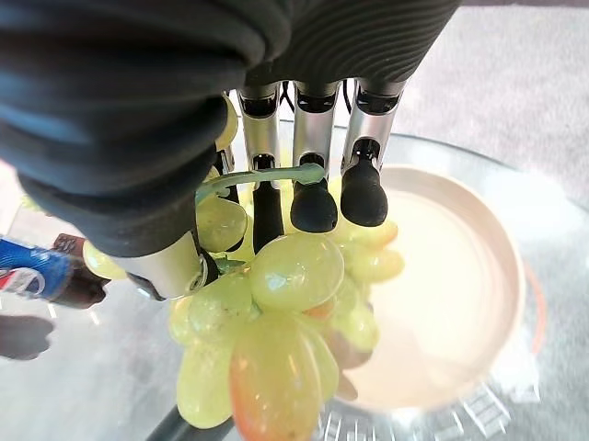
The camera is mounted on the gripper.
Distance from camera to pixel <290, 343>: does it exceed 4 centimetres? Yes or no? yes
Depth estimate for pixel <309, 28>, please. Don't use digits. seven centimetres
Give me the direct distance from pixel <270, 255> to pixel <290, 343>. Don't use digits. three centimetres
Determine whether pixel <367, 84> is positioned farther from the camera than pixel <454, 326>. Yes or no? no
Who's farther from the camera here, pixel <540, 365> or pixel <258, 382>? pixel <540, 365>
